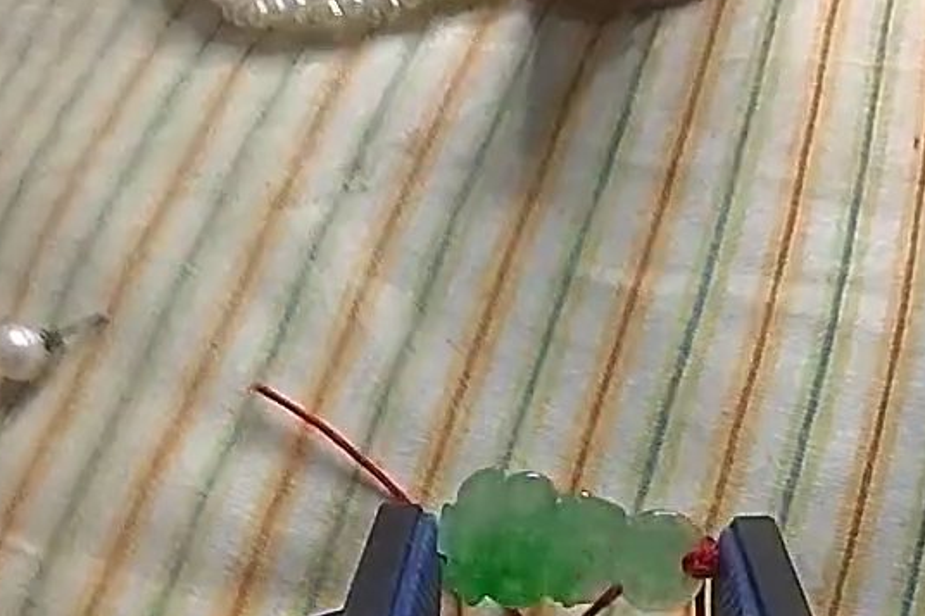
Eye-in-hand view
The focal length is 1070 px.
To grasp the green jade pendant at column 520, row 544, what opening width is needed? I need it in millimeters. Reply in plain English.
13 mm wide.

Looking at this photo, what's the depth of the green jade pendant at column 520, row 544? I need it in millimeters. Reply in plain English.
Depth: 119 mm.

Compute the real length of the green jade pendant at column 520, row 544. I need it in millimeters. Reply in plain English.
It's 29 mm long.

